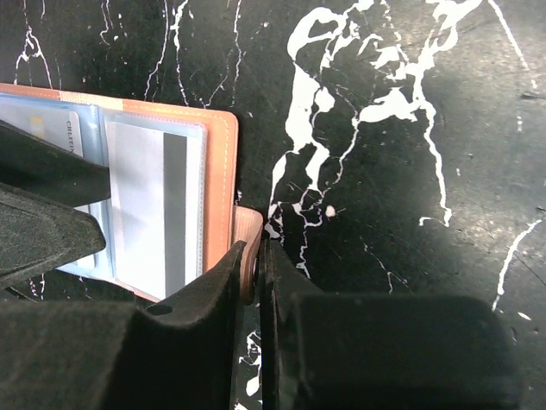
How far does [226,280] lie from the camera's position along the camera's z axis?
0.098 meters

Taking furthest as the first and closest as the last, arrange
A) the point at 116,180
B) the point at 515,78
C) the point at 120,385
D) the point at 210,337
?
the point at 116,180 > the point at 515,78 > the point at 210,337 > the point at 120,385

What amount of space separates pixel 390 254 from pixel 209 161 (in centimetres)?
8.3

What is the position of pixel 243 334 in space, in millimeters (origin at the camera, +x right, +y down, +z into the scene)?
(-15, 67, 174)

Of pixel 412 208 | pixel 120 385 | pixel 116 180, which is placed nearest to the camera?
pixel 120 385

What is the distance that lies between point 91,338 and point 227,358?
61 mm

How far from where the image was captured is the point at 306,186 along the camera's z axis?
139 millimetres

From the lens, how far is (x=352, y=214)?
13.5cm

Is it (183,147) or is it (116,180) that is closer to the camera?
(183,147)

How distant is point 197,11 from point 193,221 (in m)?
0.087

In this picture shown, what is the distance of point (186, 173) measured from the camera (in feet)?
0.487

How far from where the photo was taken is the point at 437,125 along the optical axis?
11.6 centimetres

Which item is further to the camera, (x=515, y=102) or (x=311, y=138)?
(x=311, y=138)

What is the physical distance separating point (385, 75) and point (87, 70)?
0.455 ft

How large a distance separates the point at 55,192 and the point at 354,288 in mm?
145

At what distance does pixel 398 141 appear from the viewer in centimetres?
12.2

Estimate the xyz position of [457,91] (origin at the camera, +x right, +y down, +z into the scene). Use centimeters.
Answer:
(6.1, -3.7, 11.1)

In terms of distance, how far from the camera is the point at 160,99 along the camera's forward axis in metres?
0.153

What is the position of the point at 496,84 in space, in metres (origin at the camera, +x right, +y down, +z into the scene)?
(0.070, -0.038, 0.106)

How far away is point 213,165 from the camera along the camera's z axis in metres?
0.145

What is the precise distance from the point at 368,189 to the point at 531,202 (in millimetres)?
53

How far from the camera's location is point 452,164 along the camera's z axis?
11.7cm
